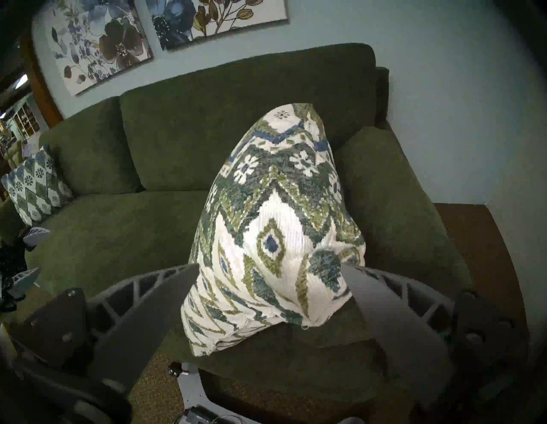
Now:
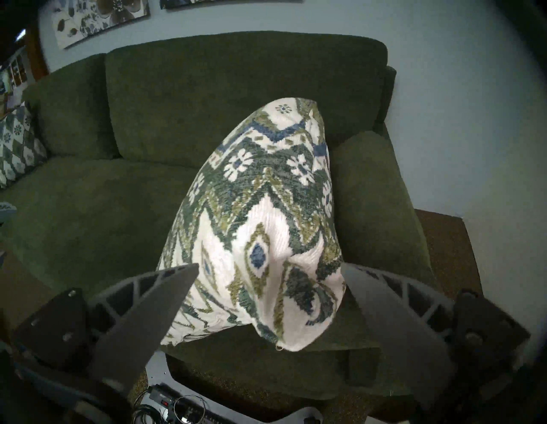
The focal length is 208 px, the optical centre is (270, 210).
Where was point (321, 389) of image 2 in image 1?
[358, 388]
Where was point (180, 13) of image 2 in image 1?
[180, 52]
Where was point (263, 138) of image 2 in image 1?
[266, 142]
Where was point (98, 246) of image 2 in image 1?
[129, 269]
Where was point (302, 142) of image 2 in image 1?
[302, 140]
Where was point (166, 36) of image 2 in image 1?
[172, 74]
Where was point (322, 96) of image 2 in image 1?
[320, 102]
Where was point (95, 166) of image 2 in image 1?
[121, 199]
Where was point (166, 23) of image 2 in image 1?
[169, 62]
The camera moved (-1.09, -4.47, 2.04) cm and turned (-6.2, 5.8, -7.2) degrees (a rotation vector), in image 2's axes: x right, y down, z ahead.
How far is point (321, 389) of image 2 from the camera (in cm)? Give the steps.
Match in image 1: (358, 388)
Lens distortion: too large to triangulate
Depth by eye ≈ 36.7 cm
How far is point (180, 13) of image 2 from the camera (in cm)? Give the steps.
Match in image 1: (180, 52)
Lens distortion: too large to triangulate
Depth by eye ≈ 74.0 cm
